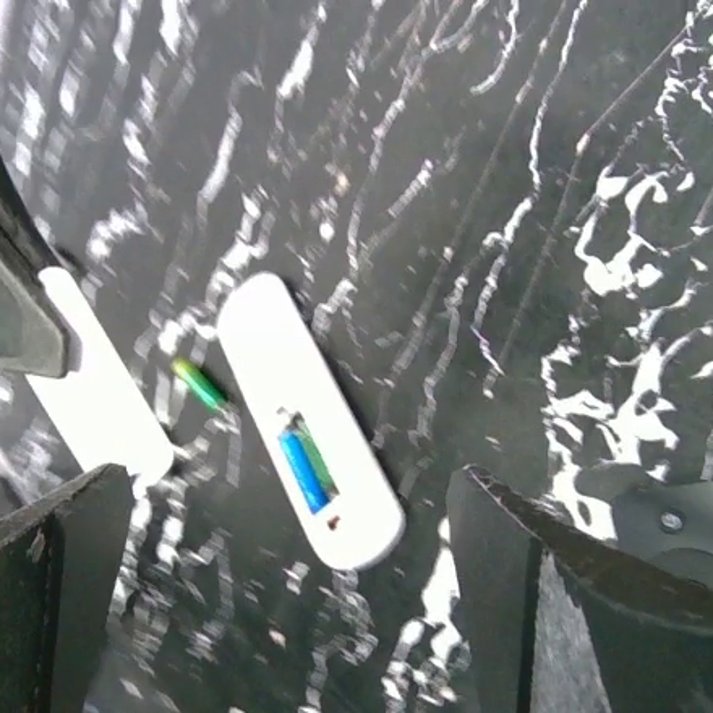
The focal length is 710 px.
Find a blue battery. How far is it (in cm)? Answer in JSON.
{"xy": [294, 449], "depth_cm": 31.0}
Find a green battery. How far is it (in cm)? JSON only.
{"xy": [203, 389], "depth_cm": 37.4}
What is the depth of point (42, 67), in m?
0.532
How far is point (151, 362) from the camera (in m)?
0.424
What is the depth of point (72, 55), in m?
0.500
